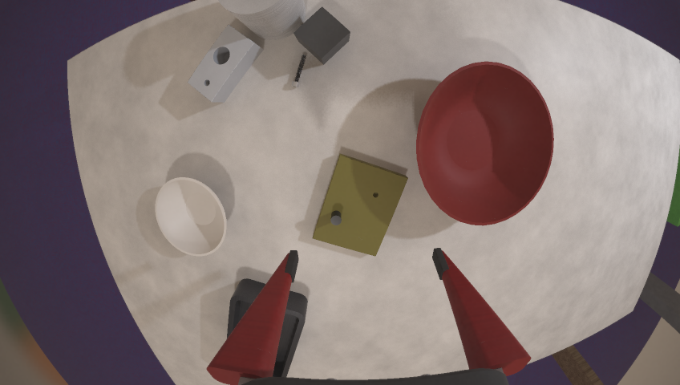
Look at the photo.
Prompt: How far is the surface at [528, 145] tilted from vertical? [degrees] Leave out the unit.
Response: 38

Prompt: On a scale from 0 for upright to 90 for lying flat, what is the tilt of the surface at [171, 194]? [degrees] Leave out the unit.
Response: 38

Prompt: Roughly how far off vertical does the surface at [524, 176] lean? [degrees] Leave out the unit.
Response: 34

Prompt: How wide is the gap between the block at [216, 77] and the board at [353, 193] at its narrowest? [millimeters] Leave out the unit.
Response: 128

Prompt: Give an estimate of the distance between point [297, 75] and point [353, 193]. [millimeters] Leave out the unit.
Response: 129

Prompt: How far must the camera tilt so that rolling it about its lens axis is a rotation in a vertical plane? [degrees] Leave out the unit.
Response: 73

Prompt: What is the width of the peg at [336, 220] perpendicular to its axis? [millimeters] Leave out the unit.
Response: 11

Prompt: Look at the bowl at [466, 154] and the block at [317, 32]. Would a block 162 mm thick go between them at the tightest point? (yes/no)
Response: no

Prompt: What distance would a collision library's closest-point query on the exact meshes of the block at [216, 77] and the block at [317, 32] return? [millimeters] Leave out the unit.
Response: 36

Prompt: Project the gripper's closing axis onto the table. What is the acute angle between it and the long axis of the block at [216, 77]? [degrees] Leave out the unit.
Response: 49

